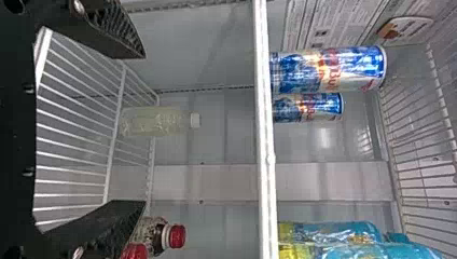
Query: Planning a pinch grasp: is the bottle near 154,121 narrower than the 1 inch finger gap?
Result: no
Query: how long the bottle near 154,121 in real life
I need it in inches. Digits only.
Result: 6.0
